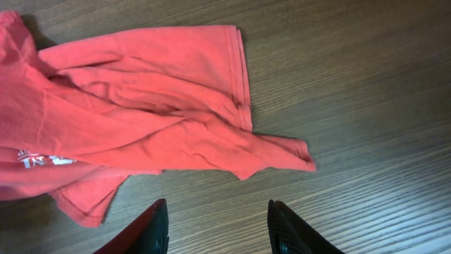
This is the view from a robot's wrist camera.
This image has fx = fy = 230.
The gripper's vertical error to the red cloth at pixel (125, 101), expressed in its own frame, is 0.028 metres down.
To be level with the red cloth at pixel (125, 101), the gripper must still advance 0.225 metres.
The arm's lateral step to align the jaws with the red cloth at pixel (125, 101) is 0.135 metres to the left.
